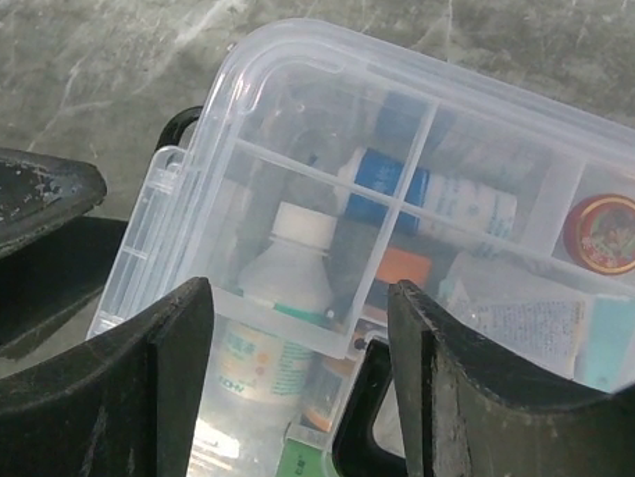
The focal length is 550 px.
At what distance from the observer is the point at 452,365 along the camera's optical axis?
8.6cm

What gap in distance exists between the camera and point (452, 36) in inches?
11.04

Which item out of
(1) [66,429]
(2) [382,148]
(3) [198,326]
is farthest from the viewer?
(2) [382,148]

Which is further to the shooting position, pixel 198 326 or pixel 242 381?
pixel 242 381

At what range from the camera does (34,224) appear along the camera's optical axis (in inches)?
6.27

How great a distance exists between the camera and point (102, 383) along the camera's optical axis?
7.9cm

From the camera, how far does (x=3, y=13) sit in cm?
29.3

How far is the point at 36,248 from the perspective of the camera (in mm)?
217

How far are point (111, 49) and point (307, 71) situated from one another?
7.15 inches

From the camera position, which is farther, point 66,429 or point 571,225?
point 571,225

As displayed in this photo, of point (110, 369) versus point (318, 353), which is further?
point (318, 353)

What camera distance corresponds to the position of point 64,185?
165 millimetres

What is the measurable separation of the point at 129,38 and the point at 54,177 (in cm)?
15.4

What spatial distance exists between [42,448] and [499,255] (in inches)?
5.31

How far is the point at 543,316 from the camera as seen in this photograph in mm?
165

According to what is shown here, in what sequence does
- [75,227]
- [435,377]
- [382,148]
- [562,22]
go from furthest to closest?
[562,22] → [75,227] → [382,148] → [435,377]

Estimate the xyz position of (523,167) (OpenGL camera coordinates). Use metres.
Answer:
(0.060, 0.021, -0.158)

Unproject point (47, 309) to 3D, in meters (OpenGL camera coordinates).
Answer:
(-0.105, -0.028, -0.213)

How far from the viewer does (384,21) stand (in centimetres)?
28.3

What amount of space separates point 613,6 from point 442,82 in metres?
0.183

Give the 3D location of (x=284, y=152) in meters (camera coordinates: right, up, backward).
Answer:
(-0.010, 0.025, -0.159)

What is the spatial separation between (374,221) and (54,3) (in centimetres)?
23.9

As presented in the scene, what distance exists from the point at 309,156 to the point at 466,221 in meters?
0.050
